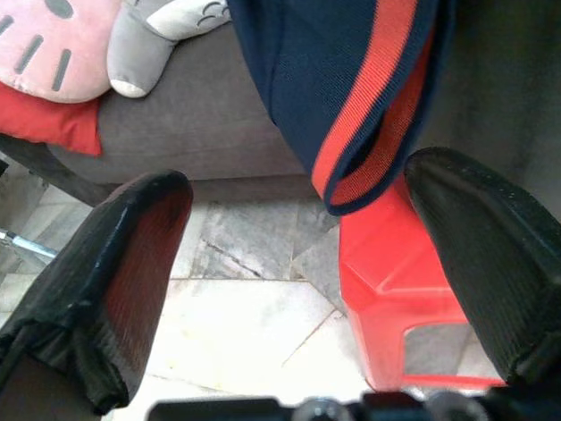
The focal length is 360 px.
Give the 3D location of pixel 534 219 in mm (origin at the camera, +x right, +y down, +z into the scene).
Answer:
(44, 2, 63)

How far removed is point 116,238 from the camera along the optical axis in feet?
0.21

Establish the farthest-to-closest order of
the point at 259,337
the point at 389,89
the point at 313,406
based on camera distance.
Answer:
the point at 259,337
the point at 389,89
the point at 313,406

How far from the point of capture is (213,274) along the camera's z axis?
94.5 centimetres

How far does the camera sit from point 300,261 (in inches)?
34.45

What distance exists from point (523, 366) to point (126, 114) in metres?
0.76

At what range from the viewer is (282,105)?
185 mm

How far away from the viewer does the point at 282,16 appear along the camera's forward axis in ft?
0.55

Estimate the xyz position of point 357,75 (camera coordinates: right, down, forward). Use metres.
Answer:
(0.028, -0.049, 0.132)

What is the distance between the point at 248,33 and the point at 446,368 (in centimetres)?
69.3

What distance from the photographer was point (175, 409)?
0.05m

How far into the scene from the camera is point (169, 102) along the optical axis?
0.67 meters

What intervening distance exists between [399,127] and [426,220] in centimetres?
6.3

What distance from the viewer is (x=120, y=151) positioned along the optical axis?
76.2 cm

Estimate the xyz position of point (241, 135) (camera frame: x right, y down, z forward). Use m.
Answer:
(-0.069, -0.135, 0.650)

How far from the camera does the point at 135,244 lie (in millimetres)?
67

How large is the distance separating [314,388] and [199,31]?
71.3cm

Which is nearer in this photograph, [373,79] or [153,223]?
[153,223]

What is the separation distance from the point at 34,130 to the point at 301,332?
67.7 centimetres

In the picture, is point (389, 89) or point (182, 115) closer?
point (389, 89)

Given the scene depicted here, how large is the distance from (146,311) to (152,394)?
893 millimetres

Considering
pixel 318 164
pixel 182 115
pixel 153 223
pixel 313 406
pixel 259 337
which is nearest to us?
pixel 313 406
